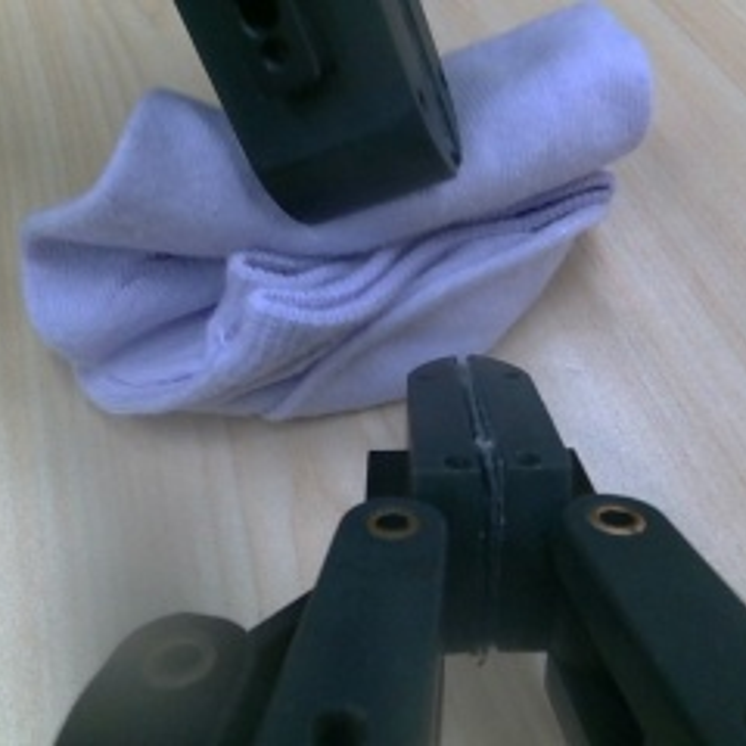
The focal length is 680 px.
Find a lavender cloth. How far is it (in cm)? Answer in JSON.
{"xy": [212, 306], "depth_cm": 11.2}
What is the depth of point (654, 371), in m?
0.12
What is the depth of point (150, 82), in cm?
17.0
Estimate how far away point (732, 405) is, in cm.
11.5
